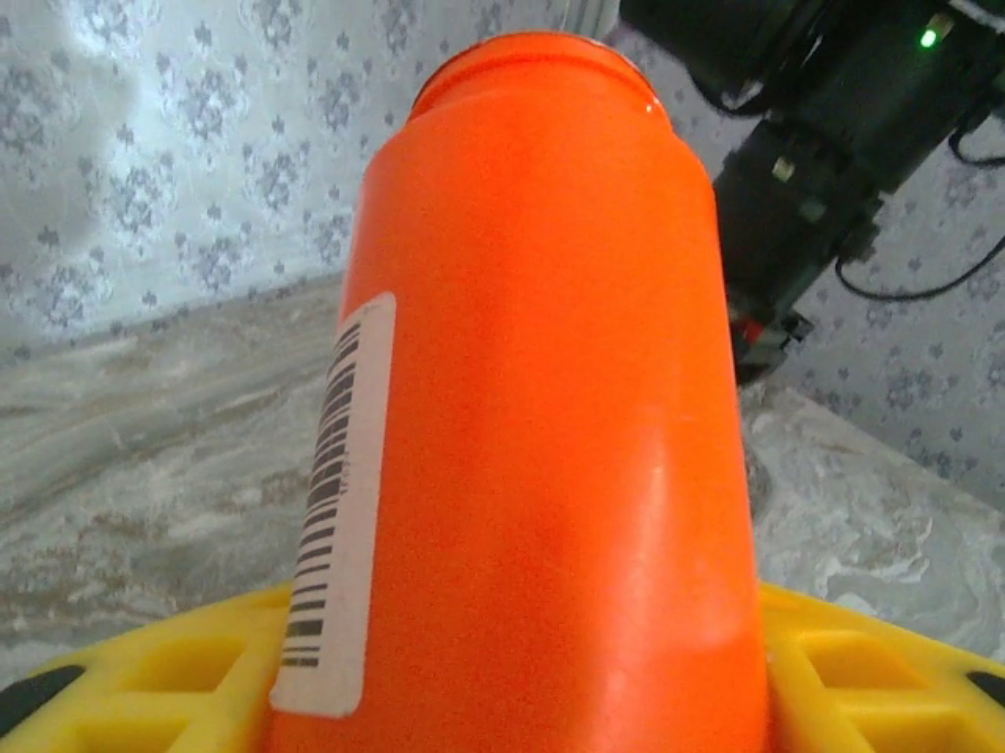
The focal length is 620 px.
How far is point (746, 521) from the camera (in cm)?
6.5
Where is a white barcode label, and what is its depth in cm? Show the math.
Pixel: (319, 683)
Edges: (312, 714), (387, 294)
Span in pixels = sqrt((387 - 312)**2 + (714 - 294)**2) = 427 px
Real span ~ 4.0 cm
Depth = focal length * real span / span in pixels = 620 * 4.0 / 427 = 5.8 cm
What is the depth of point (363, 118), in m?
0.555
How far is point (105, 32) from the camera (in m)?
0.380
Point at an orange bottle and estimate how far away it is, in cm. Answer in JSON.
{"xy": [525, 579], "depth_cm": 5.0}
